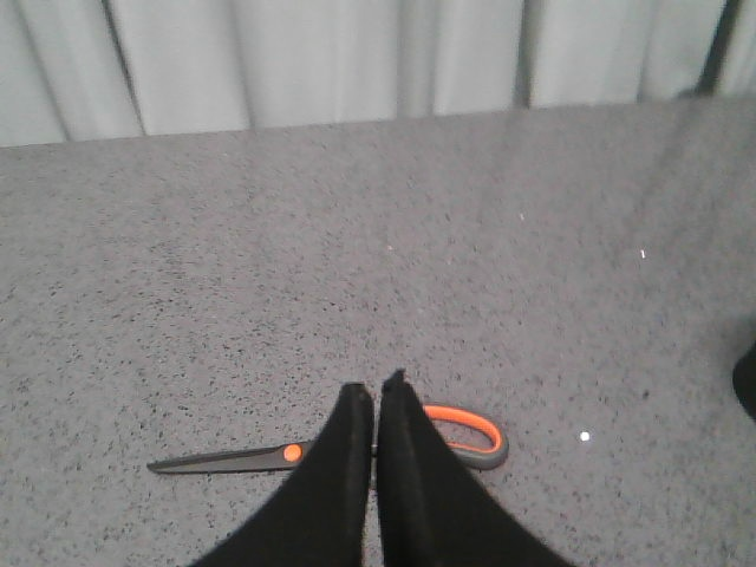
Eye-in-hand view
> What's the planar correction from the current tool axis to the scissors in cm?
Left 5.3 cm, down 14.7 cm
> If the hand keeps moving straight where it points, how far until the fingertips are level with the scissors in cm?
About 17.2 cm
